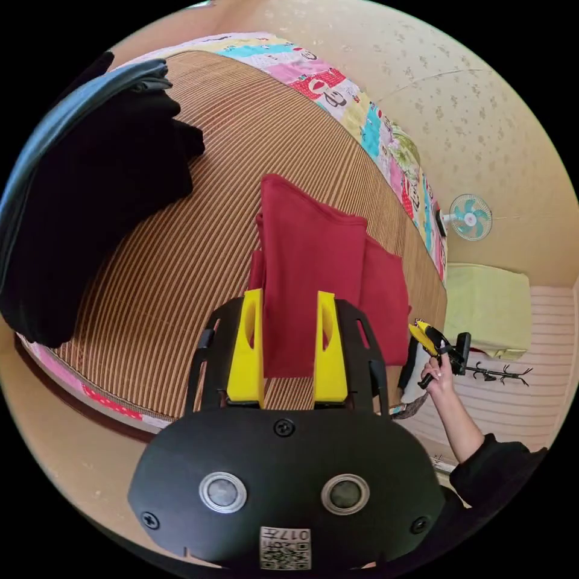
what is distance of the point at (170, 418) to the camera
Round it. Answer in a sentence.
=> From the viewpoint of this photo, the point at (170, 418) is 19 cm away.
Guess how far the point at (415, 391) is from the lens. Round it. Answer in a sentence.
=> The point at (415, 391) lies at roughly 62 cm from the camera.
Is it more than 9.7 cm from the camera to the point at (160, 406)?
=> Yes
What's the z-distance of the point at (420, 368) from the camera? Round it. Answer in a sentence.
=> Seen from the camera, the point at (420, 368) lies at a depth of 63 cm.
